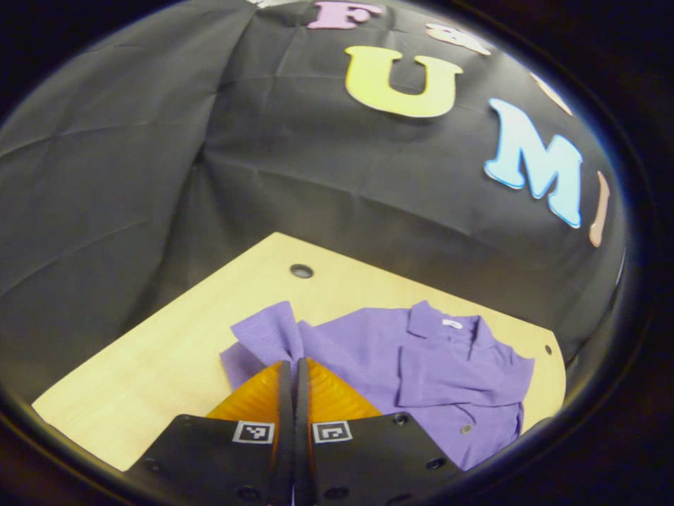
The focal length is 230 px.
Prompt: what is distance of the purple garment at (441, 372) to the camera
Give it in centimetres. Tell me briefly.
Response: The depth is 30.6 cm.

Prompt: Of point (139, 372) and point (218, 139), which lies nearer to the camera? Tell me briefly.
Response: Going with point (139, 372).

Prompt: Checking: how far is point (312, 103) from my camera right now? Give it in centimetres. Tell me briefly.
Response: Somewhere near 52.3 cm.

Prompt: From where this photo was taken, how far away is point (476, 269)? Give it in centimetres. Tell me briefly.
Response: About 56.8 cm from the camera.

